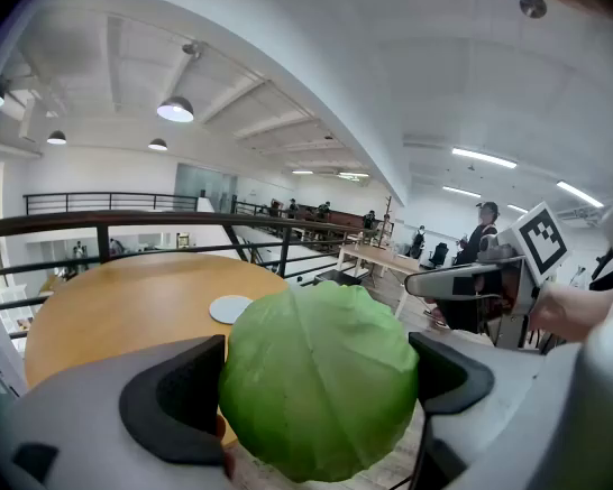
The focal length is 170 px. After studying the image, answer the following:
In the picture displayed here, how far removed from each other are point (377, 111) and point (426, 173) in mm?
4086

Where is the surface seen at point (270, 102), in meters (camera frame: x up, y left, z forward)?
(3.723, 1.005, 3.686)

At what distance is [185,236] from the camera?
17.913ft

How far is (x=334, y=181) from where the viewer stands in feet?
22.984

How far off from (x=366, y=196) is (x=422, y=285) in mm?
7007

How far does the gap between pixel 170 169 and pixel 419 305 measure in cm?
791.2

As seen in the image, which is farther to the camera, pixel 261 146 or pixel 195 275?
pixel 261 146

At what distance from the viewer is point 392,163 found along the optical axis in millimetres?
3505

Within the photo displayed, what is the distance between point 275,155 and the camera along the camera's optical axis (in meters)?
7.160

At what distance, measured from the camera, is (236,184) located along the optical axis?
720.7cm

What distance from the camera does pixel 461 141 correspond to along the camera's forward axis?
2600 millimetres

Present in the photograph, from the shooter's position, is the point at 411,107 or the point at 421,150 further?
the point at 421,150

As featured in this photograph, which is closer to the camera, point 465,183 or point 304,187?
point 465,183

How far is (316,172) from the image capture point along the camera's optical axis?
6913 millimetres

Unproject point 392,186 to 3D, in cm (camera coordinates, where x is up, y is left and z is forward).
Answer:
(148.8, -212.5, 382.5)

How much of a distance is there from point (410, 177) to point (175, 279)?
7047 millimetres

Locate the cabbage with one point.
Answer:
(320, 381)

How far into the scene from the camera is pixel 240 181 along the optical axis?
7.240 meters
